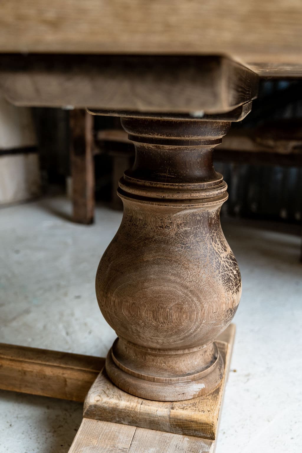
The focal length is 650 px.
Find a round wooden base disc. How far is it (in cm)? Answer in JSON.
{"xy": [168, 385], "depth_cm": 109.8}
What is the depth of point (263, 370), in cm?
145.0
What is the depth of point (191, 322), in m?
1.043
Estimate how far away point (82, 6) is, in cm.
72.3
